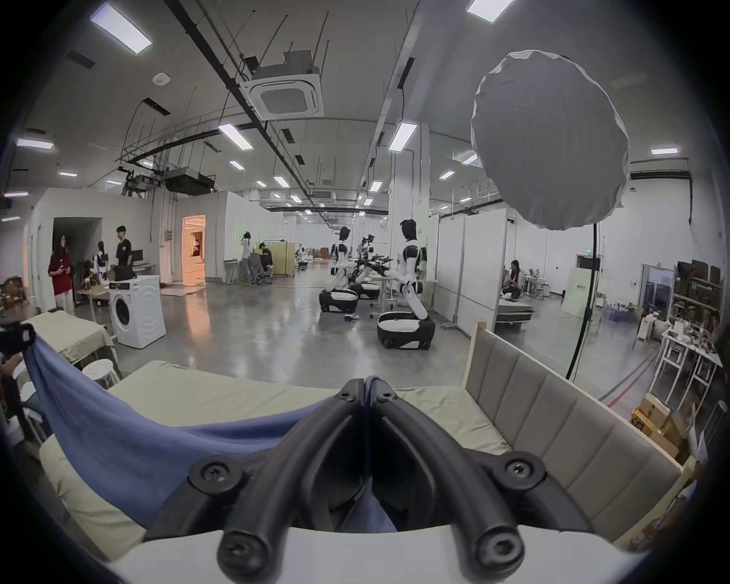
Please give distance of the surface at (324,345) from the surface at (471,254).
My estimate is 2.42 metres.
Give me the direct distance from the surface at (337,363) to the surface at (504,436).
Approximately 1.81 metres.
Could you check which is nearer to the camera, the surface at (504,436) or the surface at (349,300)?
The surface at (504,436) is closer.
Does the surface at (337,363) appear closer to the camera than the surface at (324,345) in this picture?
Yes.
